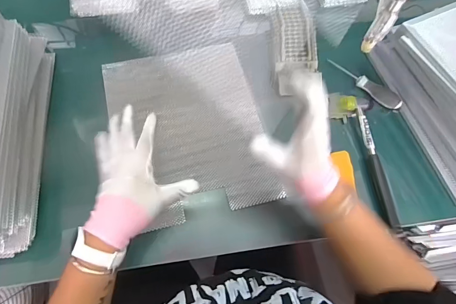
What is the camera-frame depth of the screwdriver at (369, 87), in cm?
59.0
